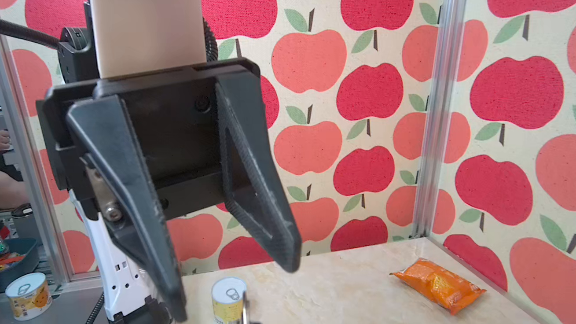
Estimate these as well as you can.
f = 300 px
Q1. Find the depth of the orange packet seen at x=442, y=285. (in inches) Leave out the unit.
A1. 24.1

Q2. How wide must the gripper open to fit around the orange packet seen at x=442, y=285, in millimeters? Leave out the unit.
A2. 76

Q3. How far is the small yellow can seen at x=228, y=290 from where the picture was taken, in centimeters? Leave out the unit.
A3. 61.9

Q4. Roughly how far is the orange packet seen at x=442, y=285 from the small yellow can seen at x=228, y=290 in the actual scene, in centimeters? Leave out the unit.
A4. 44.3

